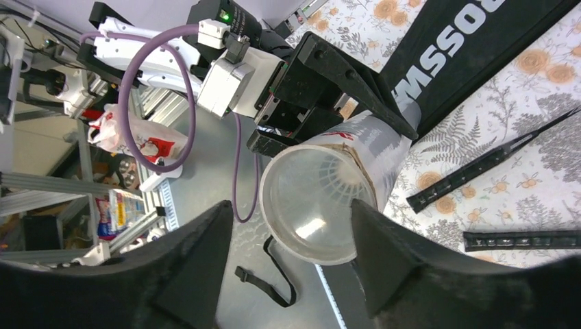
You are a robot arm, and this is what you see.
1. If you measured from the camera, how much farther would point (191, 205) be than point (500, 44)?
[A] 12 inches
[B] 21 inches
A
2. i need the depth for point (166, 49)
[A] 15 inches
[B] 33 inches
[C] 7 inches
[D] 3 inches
A
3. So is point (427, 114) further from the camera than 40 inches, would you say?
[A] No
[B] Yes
A
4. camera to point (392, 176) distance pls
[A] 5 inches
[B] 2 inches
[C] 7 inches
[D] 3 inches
C
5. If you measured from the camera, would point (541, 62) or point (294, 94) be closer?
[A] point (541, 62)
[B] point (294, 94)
B
